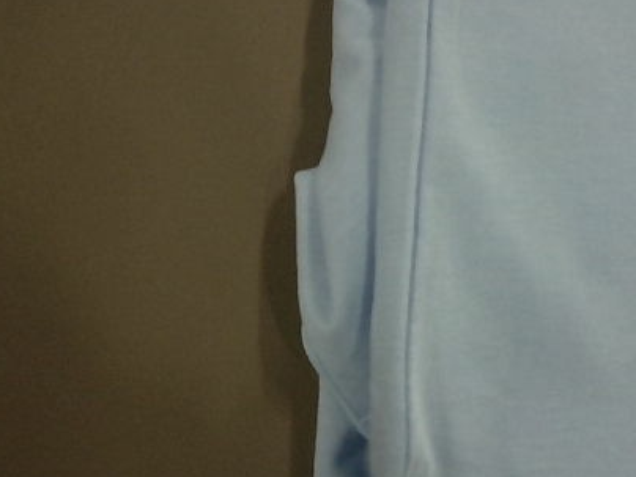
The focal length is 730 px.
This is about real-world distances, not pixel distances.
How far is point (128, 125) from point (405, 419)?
3.73 inches

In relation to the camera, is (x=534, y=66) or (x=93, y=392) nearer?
(x=93, y=392)

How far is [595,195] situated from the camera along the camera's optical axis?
7.36 inches

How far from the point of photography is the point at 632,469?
0.179m

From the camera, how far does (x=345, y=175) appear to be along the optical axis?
0.582 feet

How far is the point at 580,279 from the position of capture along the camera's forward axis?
0.603 ft

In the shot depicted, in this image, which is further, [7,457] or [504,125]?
[504,125]

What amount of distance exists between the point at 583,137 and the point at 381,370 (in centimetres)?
8.1

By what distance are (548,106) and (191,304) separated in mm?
104

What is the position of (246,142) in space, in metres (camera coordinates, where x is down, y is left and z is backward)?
(-0.024, 0.017, -0.178)

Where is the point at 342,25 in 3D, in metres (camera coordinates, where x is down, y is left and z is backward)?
(-0.054, -0.006, -0.184)

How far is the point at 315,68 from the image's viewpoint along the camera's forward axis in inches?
7.21

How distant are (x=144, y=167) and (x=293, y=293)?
0.153ft

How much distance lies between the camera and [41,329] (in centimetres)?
16.8

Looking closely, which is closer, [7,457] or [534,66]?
[7,457]

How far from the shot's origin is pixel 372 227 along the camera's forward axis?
176mm

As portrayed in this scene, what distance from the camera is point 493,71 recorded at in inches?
7.37

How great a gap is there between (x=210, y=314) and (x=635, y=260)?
107 millimetres

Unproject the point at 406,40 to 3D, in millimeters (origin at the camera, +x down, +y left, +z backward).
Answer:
(-51, -23, -185)

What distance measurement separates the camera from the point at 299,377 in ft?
0.568

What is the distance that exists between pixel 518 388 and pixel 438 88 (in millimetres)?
77
